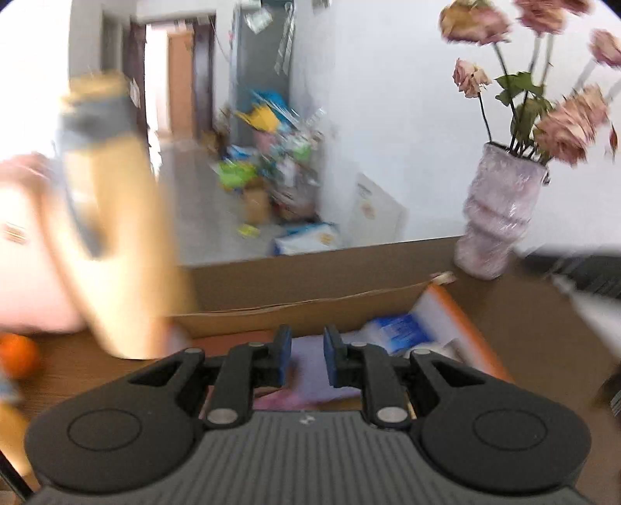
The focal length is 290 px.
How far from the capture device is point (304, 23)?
1.82 metres

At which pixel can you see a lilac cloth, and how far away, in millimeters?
(311,373), 271 millimeters

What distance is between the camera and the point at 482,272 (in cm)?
48.1

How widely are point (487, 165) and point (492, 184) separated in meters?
0.03

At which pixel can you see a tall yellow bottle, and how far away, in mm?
[117,233], 221 mm

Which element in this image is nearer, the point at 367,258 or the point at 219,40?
the point at 367,258

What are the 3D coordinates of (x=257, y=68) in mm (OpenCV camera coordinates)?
(-473, -1784, 2270)

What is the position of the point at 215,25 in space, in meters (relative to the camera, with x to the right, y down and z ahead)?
(-1.330, -3.357, 2.989)

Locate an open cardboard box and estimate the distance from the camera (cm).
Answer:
(311,307), 32.5 cm

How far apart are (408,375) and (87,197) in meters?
0.26

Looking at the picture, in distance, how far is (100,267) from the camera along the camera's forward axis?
224 mm

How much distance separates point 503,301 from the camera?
435 mm

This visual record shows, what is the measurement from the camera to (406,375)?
0.09 metres

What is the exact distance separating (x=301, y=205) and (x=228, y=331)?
1812 mm

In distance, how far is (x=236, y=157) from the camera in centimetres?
259.2

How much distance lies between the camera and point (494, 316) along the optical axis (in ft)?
1.33

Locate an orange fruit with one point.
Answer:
[18, 356]

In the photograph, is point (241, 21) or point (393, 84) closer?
point (393, 84)

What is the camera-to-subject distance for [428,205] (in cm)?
96.8

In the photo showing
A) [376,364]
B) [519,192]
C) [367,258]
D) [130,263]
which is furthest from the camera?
[367,258]

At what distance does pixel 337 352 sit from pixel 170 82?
16.160 ft
